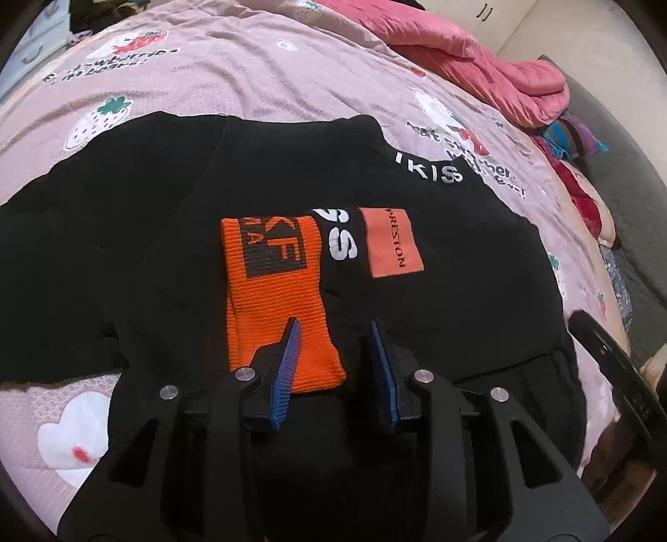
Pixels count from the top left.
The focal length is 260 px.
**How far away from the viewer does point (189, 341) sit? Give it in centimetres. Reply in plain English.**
8.5 cm or so.

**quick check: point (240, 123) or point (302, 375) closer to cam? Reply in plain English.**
Point (302, 375) is nearer.

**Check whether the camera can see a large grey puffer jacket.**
No

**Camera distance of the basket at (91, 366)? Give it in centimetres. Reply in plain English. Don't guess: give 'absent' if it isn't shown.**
absent

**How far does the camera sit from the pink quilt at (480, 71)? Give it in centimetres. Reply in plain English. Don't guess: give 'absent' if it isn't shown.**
It's roughly 63.7 cm from the lens.

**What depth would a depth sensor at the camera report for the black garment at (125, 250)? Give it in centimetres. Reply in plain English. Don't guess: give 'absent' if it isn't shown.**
8.8 cm or so.

